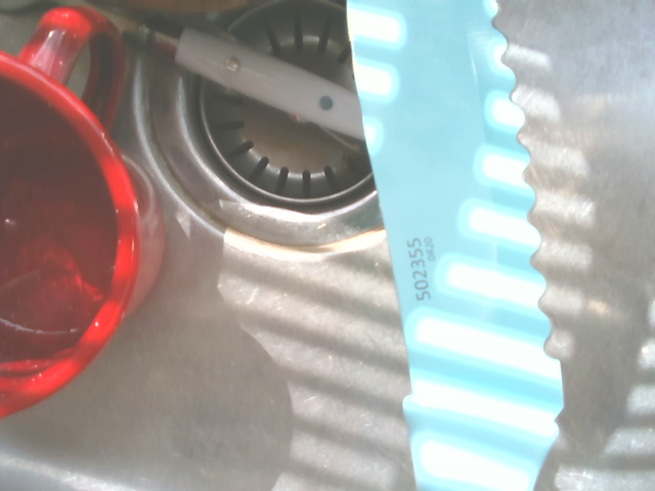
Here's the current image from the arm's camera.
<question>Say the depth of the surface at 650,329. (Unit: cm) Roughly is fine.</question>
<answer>It's 23 cm away.</answer>
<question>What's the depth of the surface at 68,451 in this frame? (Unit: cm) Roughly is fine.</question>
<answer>23 cm or so.</answer>
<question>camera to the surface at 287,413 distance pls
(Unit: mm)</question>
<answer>Close to 229 mm.</answer>
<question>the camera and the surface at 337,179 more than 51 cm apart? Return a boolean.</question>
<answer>false</answer>
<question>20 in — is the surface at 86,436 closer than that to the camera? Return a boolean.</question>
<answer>true</answer>
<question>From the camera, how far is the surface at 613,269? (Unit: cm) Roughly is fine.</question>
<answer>Approximately 23 cm.</answer>
